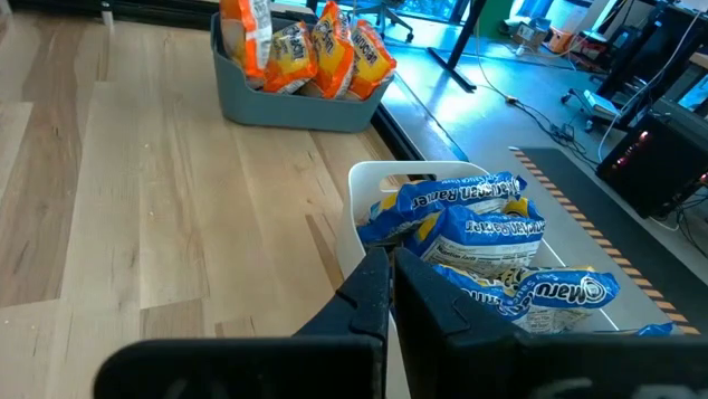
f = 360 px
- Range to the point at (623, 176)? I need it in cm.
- 237.0 centimeters
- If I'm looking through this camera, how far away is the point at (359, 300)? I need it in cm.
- 7.1 centimeters
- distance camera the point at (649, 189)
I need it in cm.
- 224.8 centimeters
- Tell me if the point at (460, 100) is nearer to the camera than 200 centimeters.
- no
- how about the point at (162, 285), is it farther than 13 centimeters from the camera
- yes
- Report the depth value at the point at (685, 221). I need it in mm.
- 2331 millimeters
